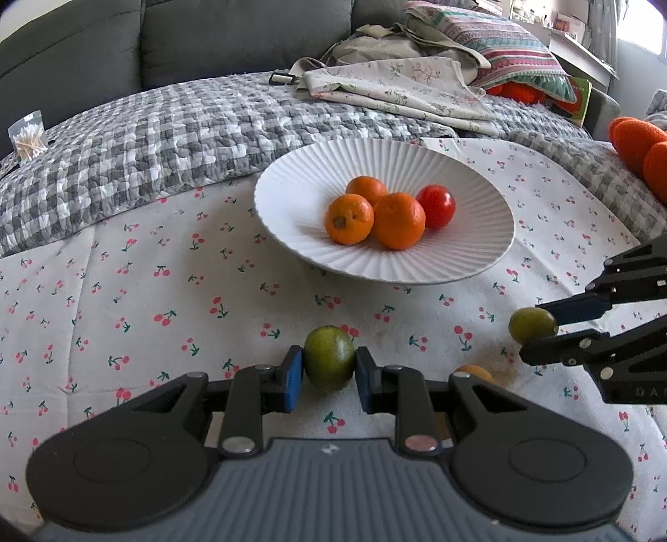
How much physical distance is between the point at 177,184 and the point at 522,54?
73.0 centimetres

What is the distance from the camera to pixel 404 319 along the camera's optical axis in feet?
0.651

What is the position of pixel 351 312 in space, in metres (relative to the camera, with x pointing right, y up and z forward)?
(0.014, -0.021, 0.201)

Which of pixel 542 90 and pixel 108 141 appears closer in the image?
pixel 108 141

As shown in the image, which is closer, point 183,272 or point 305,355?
point 305,355

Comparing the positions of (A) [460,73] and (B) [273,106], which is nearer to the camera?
(B) [273,106]

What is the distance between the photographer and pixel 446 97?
0.441 meters

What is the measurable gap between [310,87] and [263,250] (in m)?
0.273

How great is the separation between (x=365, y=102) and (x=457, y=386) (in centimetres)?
39.2

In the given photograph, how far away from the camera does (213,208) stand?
27.5cm

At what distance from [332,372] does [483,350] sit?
107 mm

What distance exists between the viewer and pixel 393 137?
36.0cm

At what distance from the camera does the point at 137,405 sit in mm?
69

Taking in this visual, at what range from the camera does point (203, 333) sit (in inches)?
7.36

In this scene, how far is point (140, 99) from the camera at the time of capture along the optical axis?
485 millimetres

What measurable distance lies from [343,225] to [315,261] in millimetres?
44

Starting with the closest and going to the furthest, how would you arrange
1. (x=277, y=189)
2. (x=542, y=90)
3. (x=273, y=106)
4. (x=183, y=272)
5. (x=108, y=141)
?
(x=183, y=272)
(x=277, y=189)
(x=108, y=141)
(x=273, y=106)
(x=542, y=90)

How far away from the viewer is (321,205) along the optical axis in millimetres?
259

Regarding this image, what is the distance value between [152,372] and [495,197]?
29.9cm

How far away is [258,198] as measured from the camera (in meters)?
0.221

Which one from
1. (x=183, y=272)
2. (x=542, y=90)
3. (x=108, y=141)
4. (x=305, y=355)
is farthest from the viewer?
(x=542, y=90)

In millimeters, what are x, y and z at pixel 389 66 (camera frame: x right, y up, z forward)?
(111, 399, 474)

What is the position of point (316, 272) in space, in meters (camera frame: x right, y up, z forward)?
(-0.010, 0.006, 0.222)
